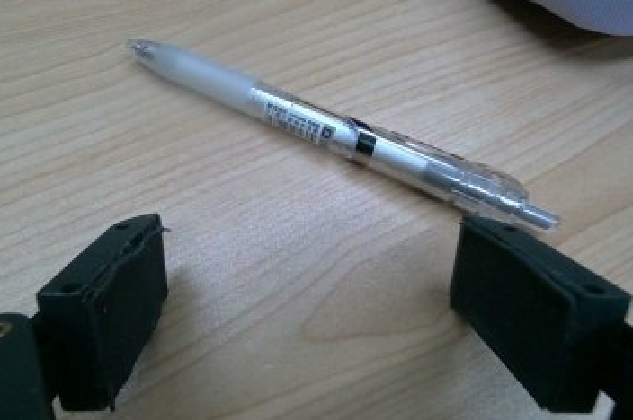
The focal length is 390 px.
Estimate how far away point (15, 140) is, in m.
0.130
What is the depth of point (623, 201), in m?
0.119
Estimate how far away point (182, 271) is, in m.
0.109
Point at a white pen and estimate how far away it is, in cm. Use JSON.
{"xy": [340, 130], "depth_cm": 12.1}
